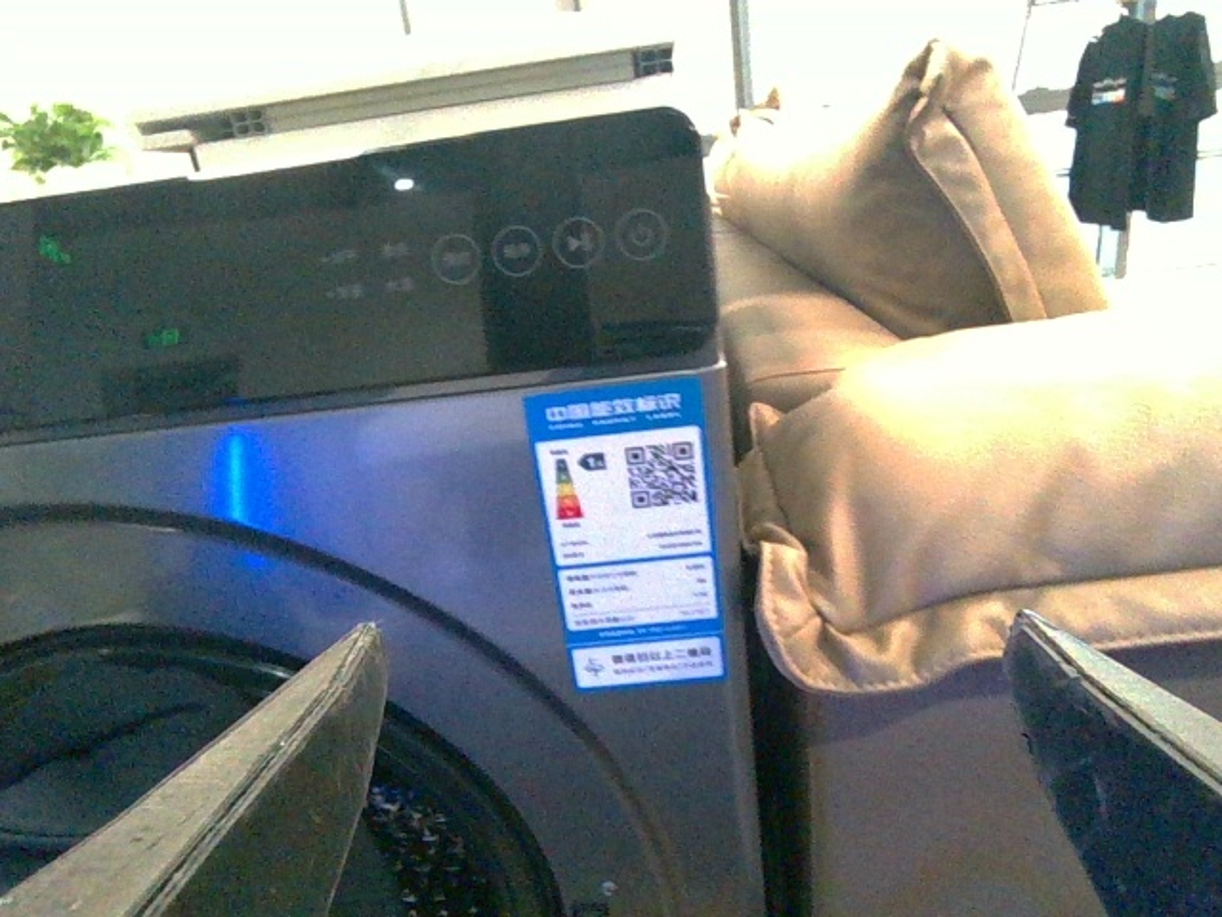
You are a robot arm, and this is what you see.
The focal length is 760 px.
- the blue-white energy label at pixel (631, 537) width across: 7 cm
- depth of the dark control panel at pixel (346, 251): 27 cm
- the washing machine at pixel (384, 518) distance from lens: 31 cm
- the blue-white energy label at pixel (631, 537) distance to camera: 31 cm
